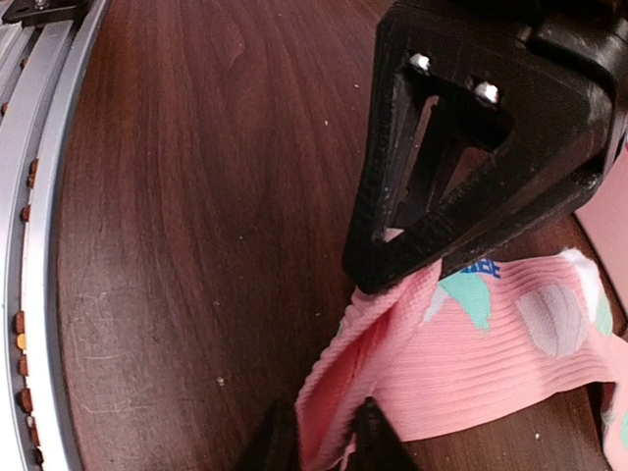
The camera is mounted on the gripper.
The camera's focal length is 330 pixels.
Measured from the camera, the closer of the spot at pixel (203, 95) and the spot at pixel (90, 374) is the spot at pixel (90, 374).
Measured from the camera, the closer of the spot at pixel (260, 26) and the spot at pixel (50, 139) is the spot at pixel (50, 139).
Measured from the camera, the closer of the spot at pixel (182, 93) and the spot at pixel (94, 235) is the spot at pixel (94, 235).
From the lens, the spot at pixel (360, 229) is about ten centimetres away.
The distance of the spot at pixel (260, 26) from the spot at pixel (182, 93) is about nine centimetres.
